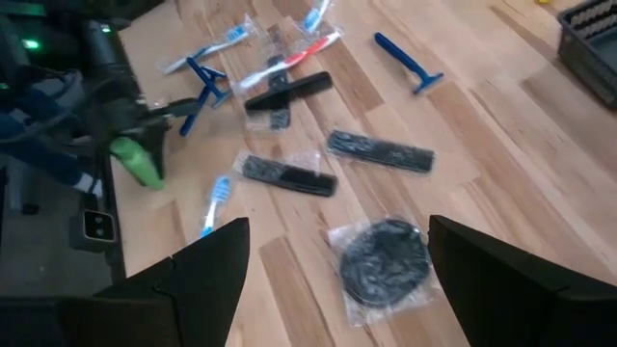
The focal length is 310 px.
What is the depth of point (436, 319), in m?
0.297
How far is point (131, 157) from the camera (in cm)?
38.5
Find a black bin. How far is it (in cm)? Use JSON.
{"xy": [596, 68], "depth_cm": 30.3}
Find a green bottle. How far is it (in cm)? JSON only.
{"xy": [127, 149], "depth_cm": 37.9}
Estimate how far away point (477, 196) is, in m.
0.325
